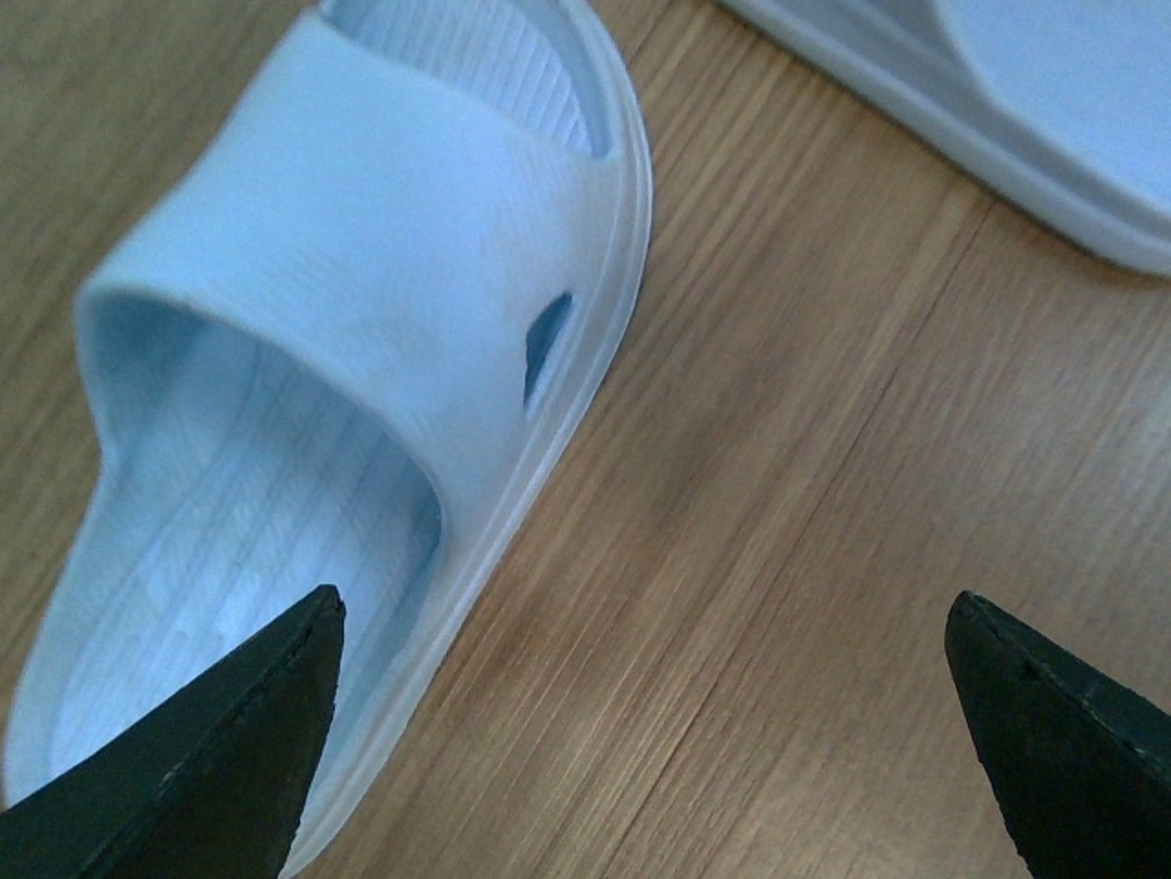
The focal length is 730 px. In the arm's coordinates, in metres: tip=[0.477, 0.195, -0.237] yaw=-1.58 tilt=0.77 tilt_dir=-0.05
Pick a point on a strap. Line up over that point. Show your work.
Strap: at (348, 238)
Where the gripper would land: (601, 618)
Offset right in the picture ≈ -0.050 m
Offset up in the picture ≈ 0.064 m
Picture right, in the arm's axes = (cos(yaw), sin(yaw)) = (cos(-1.58), sin(-1.58)) = (-0.009, -1.000)
Picture up, in the arm's axes = (-sin(yaw), cos(yaw)) = (1.000, -0.009)
Move = offset right · picture right + offset up · picture up = -0.050 · (-0.009, -1.000) + 0.064 · (1.000, -0.009) = (0.064, 0.049) m
Target = tip + move = (0.477, 0.195) + (0.064, 0.049) = (0.541, 0.244) m
Distance to move = √(0.064² + 0.049²) = 0.081 m
Lined up to begin with (within 0.02 m)? 0.081 ≥ 0.02, so no
